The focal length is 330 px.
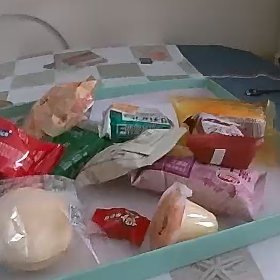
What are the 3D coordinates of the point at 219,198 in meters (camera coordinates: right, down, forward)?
(0.059, 0.042, 0.236)

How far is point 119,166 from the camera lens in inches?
9.13

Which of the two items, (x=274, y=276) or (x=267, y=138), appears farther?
(x=267, y=138)

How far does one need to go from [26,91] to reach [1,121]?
0.237 m

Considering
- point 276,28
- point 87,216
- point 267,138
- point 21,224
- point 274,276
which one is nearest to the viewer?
point 21,224

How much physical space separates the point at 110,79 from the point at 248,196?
0.999ft

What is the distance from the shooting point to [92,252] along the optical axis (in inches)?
7.59

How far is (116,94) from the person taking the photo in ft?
1.281

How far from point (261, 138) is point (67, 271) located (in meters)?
0.216

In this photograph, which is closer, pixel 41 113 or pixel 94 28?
pixel 41 113

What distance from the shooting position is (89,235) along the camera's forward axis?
0.759 feet

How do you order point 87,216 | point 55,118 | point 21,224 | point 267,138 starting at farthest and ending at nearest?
point 267,138, point 55,118, point 87,216, point 21,224

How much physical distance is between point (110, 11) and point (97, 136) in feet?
1.263

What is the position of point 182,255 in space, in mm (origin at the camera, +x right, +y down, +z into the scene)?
(28, 74, 202)

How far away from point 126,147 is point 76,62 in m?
0.347

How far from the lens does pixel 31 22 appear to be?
56.1cm

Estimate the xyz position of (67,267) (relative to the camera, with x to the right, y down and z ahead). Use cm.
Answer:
(-4.6, 7.9, 19.3)

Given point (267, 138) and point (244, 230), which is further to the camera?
point (267, 138)

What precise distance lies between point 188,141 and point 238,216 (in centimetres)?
6.7

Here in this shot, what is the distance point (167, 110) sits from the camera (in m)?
0.400

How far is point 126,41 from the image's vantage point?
63.3 cm

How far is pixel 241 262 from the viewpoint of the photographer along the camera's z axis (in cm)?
22.0

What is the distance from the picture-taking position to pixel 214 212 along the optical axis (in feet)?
0.813
